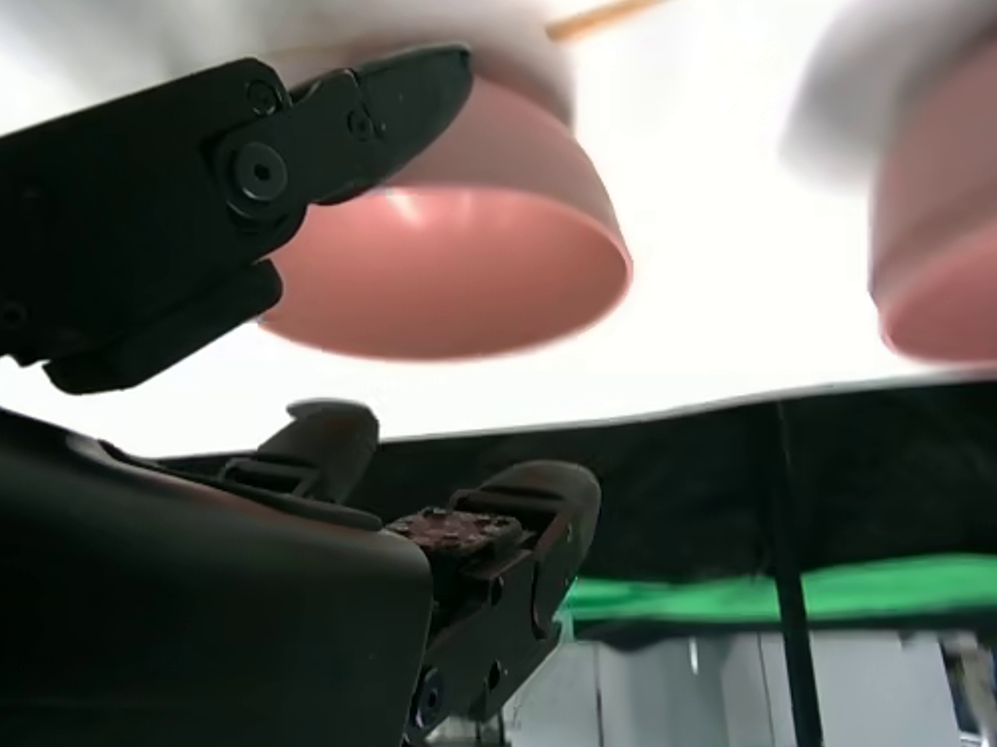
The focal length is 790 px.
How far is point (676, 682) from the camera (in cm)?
188.0
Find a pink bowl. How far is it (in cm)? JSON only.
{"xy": [980, 214], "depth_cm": 20.4}
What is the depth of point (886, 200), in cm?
24.5
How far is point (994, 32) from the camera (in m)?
0.227
